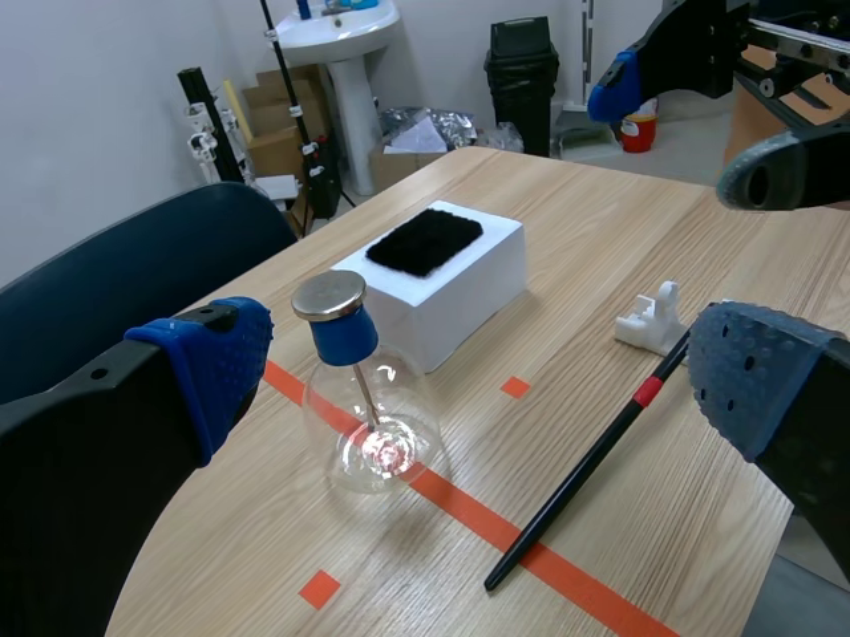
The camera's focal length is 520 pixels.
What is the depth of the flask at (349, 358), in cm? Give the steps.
Physical size ≈ 16.0 cm
Endpoints: (321, 273), (393, 487)
Apparent size = √((393 - 321)² + (487 - 273)²) = 226 px
Depth = focal length · physical size / apparent size = 520 · 16.0 / 226 = 36.8 cm
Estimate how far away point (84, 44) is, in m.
1.49
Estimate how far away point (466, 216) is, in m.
0.53
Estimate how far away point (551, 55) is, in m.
2.37
